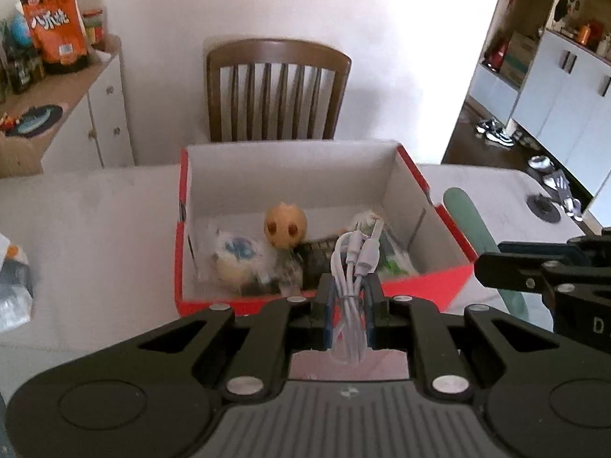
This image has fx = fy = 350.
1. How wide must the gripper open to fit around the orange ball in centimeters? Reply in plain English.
It measures about 4.6 cm.
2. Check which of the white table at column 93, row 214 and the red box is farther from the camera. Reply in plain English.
The white table is the more distant one.
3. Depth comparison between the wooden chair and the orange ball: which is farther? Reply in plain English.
I'd go with the wooden chair.
